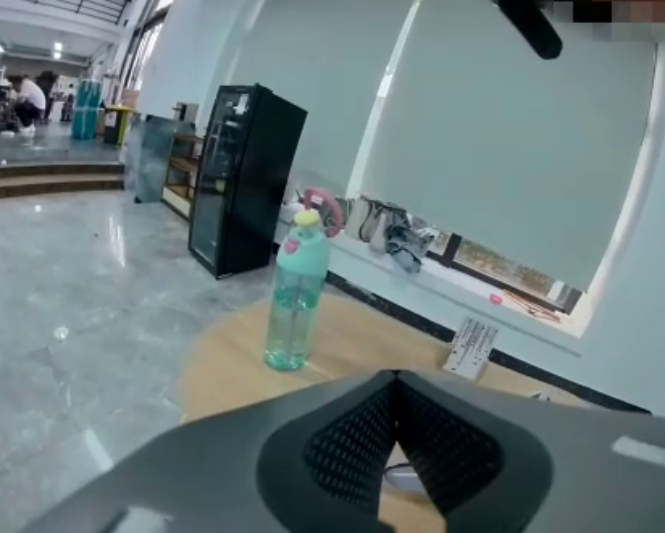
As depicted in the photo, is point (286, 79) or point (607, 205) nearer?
point (607, 205)

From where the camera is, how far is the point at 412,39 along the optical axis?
1.242m

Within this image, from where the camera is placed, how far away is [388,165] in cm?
155.4

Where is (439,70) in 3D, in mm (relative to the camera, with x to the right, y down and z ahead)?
(635, -1301, 1206)

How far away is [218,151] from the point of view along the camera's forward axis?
4.162 ft

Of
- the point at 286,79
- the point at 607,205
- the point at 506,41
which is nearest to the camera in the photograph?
the point at 607,205

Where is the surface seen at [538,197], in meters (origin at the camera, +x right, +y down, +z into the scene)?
(1.190, -0.404, 1.068)

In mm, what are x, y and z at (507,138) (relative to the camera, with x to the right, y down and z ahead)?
(1011, -779, 1090)

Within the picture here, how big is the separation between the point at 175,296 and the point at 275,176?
2.804 feet

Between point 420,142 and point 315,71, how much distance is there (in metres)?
1.126

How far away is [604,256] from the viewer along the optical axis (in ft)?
2.901

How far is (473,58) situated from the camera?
106.6 centimetres

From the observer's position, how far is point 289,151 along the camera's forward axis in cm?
141.8

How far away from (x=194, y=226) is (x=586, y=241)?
8.011 feet

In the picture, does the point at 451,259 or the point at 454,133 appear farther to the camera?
the point at 451,259

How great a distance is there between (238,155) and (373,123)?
955 mm

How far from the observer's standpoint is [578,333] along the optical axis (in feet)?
3.130

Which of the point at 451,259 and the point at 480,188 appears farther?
the point at 451,259

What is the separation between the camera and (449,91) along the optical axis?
1211 mm

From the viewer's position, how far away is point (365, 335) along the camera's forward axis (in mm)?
575

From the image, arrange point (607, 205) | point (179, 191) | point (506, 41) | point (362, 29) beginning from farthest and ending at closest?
point (179, 191), point (362, 29), point (506, 41), point (607, 205)

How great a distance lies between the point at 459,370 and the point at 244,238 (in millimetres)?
1344

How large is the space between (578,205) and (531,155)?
42.4 centimetres
